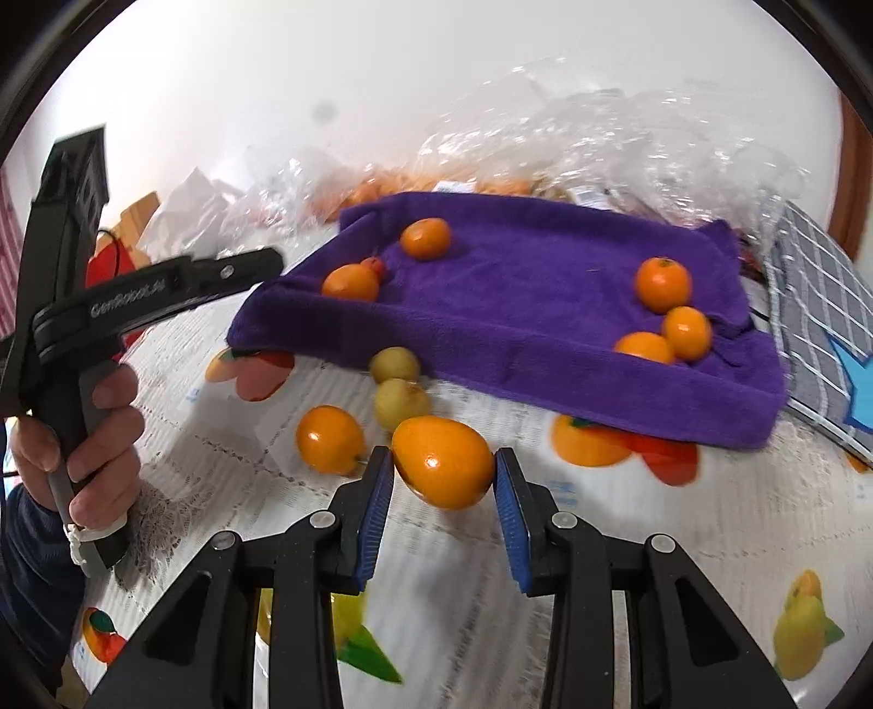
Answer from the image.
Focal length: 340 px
Find the true width of the orange oval fruit at (x=442, y=461). Answer in centimeters.
Answer:
Something like 4.1 centimetres.
distance from the orange oval fruit at (x=442, y=461) to the pale green fruit at (x=394, y=364)? Answer in centimeters.
Answer:
The distance is about 7.4 centimetres.
Give the depth of the orange oval fruit at (x=442, y=461) relative to the camera. Answer in centimeters.
Answer:
The orange oval fruit at (x=442, y=461) sits about 11.0 centimetres away.
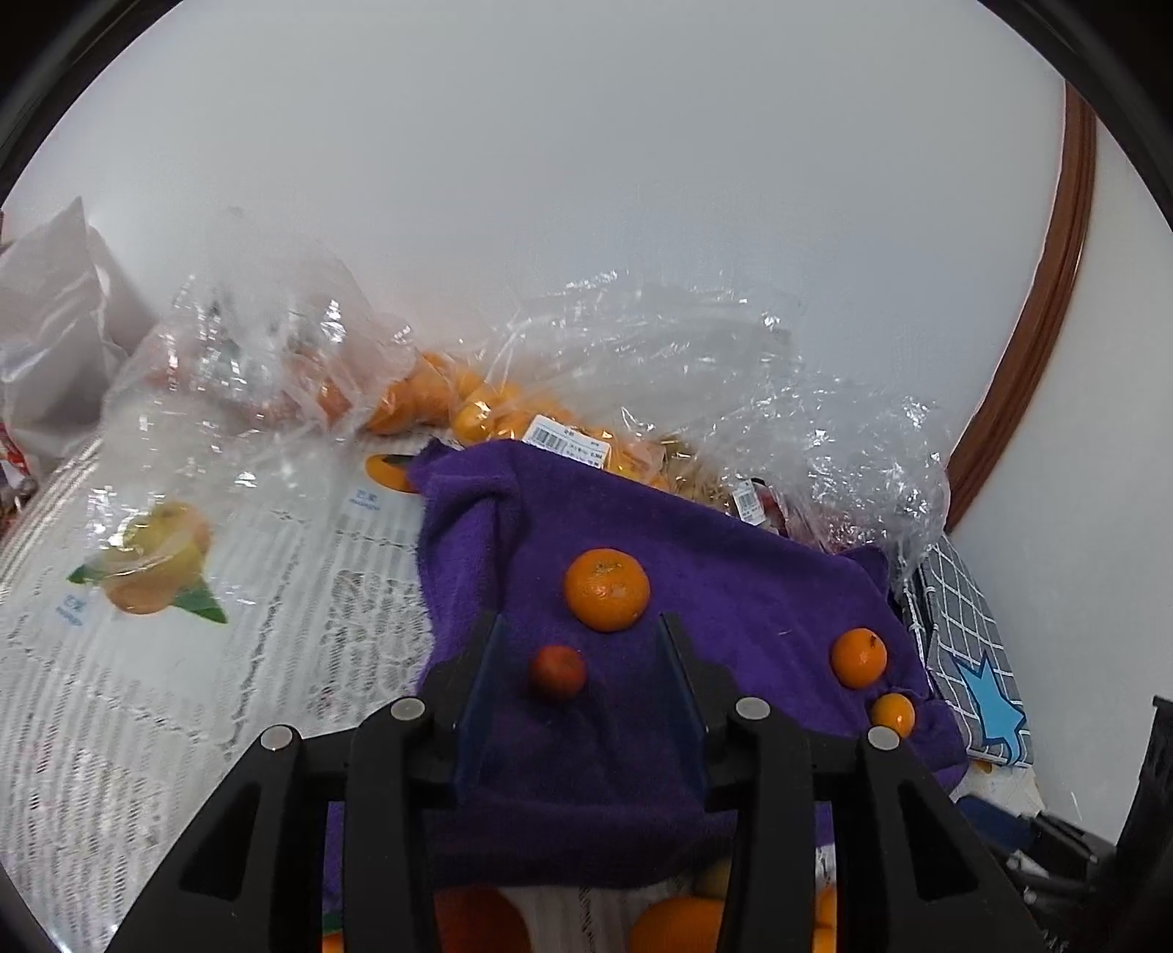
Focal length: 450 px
distance from the small red fruit at (x=556, y=671) to the large mandarin at (x=608, y=589)? Answer in centimeters.
Answer:
The distance is about 5.1 centimetres.
Give the depth of the purple towel at (x=733, y=586) relative to the camera. Answer in centimeters.
Answer:
The purple towel at (x=733, y=586) sits about 29.8 centimetres away.
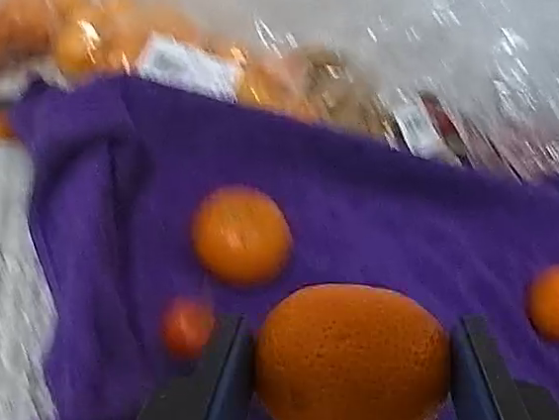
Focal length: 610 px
distance from the purple towel at (x=410, y=222) to the small red fruit at (x=187, y=325)? Answer in centimeters.
Answer:
The distance is about 18.5 centimetres.
Give the depth of the small red fruit at (x=187, y=325) relative to the camera. Answer in centimeters.
Answer:
The small red fruit at (x=187, y=325) sits about 20.8 centimetres away.
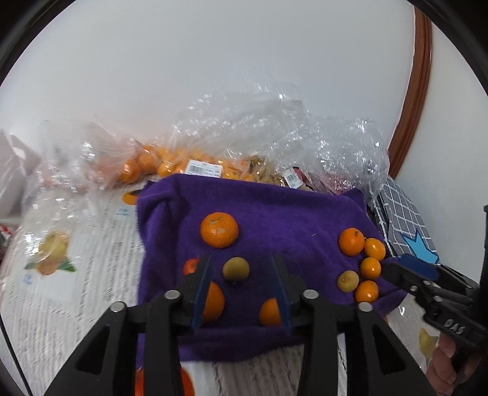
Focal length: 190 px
distance from the purple towel at (x=274, y=219) to the yellow-green fruit at (x=235, y=268)? Answer in centimeters.
Answer:
The distance is about 12.0 centimetres.
Give the depth of the purple towel at (x=274, y=219) relative to the camera. Answer in centimeters.
Answer:
The purple towel at (x=274, y=219) sits about 27.3 centimetres away.
